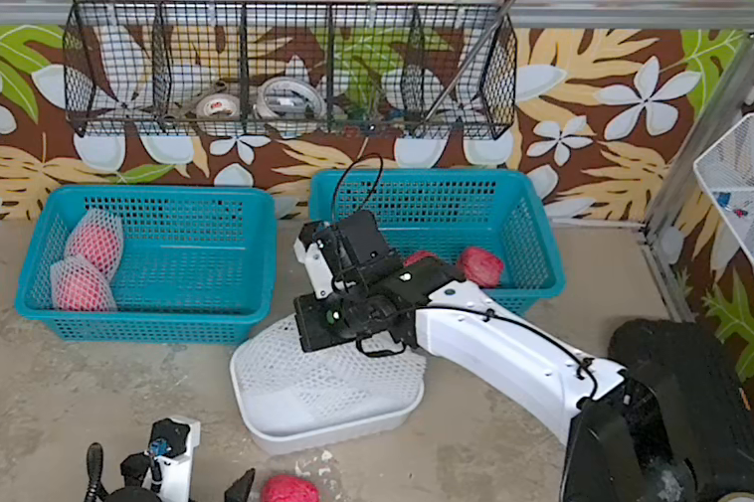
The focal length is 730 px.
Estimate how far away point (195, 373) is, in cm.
105.7
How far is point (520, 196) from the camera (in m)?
1.158
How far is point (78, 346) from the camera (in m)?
1.074
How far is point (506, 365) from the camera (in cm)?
59.4
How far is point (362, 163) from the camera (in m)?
1.189
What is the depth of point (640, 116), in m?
1.106
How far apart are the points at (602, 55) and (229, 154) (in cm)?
56.2
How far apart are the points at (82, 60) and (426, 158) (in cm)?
55.1
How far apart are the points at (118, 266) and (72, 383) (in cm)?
20.8
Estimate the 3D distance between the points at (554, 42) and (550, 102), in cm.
10.3
